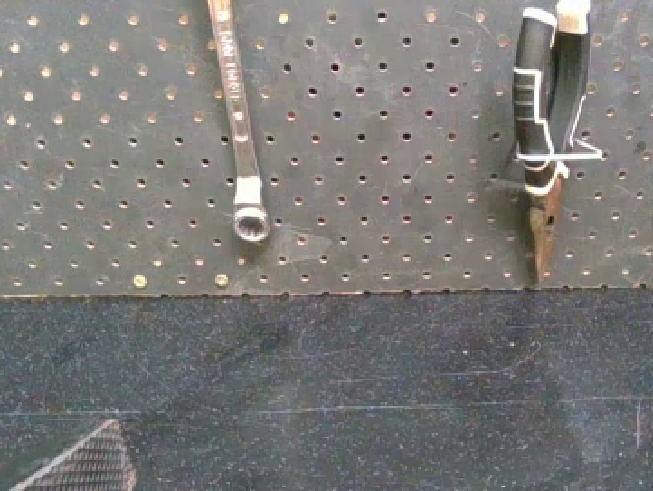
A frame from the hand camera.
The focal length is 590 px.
Which one's nearer, the point at x=626, y=163 or the point at x=6, y=299? Answer in a sentence.
Between the point at x=626, y=163 and the point at x=6, y=299, the one more in the foreground is the point at x=626, y=163.
Which one's nearer, the point at x=523, y=475 or the point at x=51, y=200? Answer in a sentence.
Between the point at x=523, y=475 and the point at x=51, y=200, the one more in the foreground is the point at x=523, y=475.
Camera-to-point at x=393, y=58 range? Answer in a sentence.
In camera coordinates, the point at x=393, y=58 has a depth of 313 millimeters.
Find out if the point at x=501, y=383 is farther than 200 millimeters from the camera
Reply YES or NO.
YES
What is the direct line distance between the point at x=523, y=475 and the point at x=501, y=383? Answer in a sentence.
The segment joining the point at x=523, y=475 and the point at x=501, y=383 has a length of 57 millimeters.
How distant is the point at x=606, y=124 from the point at x=51, y=200? Answer in a sentence.
The vector from the point at x=51, y=200 to the point at x=606, y=124 has a length of 330 millimeters.
